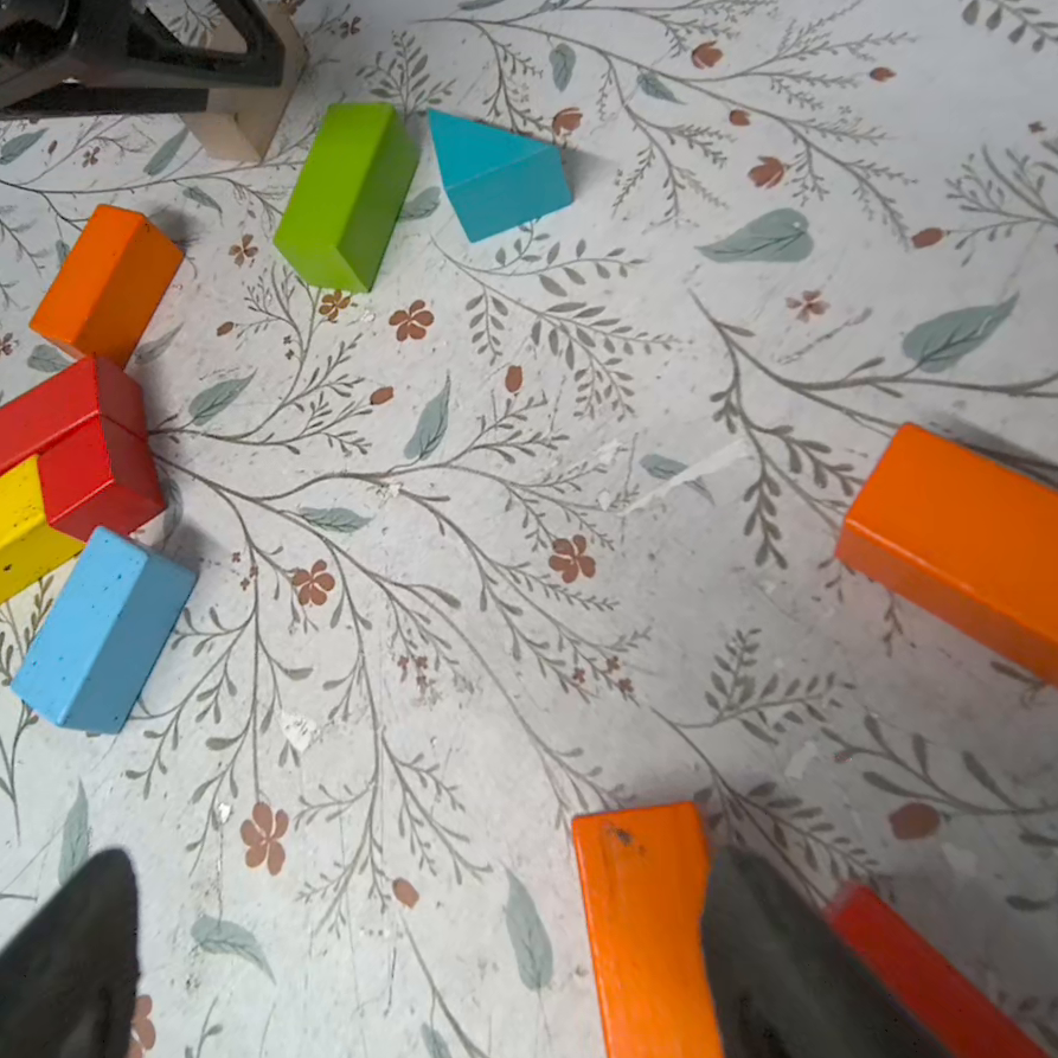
The maximum extent of the small orange block at pixel (x=91, y=318) is roughly 6.1 centimeters.
The blue block at pixel (x=100, y=643) is roughly 3.8 centimeters across.
The width across the green brick works out to 3.9 centimeters.
